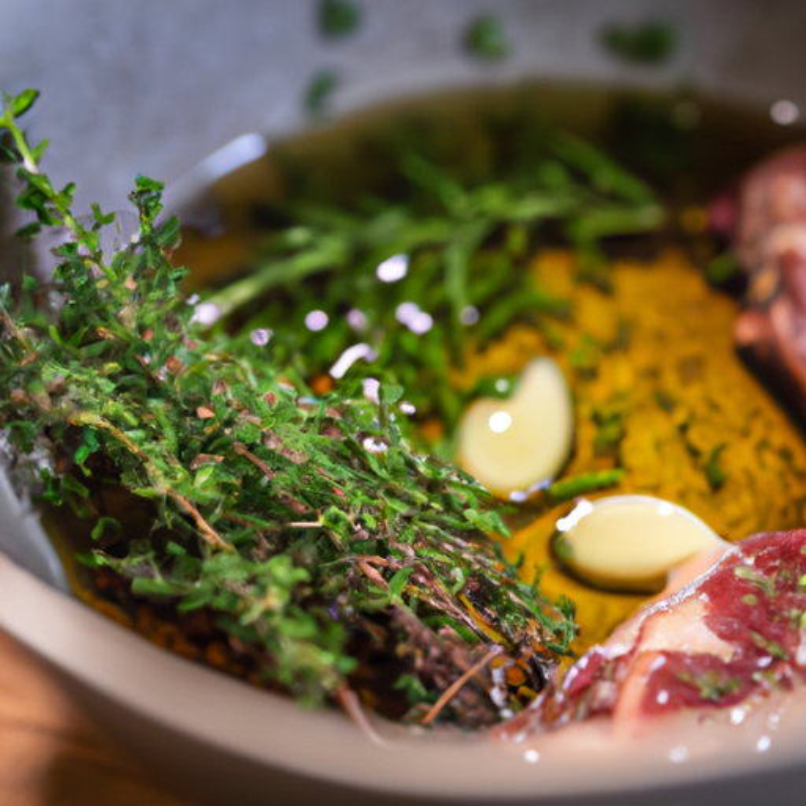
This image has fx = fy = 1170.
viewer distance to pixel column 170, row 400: 0.155 metres.
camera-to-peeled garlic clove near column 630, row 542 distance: 0.184 metres.
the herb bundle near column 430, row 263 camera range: 0.233 metres.
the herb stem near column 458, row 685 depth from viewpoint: 0.143 metres.
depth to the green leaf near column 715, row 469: 0.198 metres.
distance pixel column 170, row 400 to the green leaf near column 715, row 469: 0.095 metres.
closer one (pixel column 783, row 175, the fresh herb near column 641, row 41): Pixel column 783, row 175.
